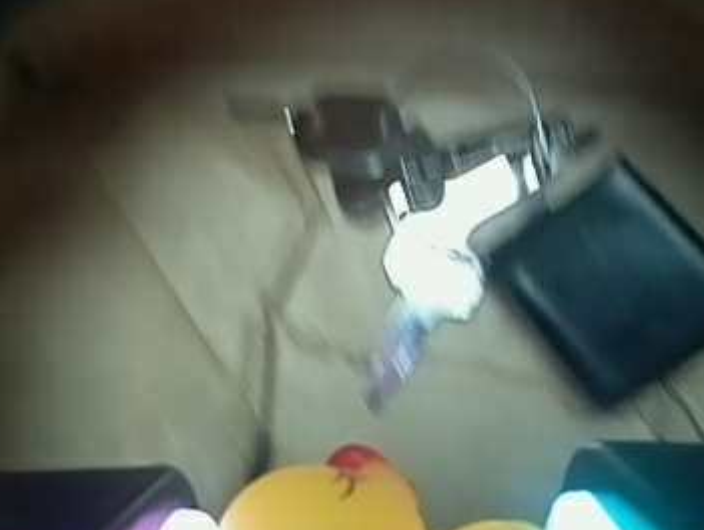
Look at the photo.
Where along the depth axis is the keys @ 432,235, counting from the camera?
18.6 centimetres
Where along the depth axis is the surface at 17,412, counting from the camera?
19.6 centimetres
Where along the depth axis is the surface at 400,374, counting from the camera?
18.3 centimetres
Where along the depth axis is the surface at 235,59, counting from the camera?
19.9 centimetres
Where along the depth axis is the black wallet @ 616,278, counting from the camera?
15.4 centimetres
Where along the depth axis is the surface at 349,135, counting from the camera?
19.3 centimetres
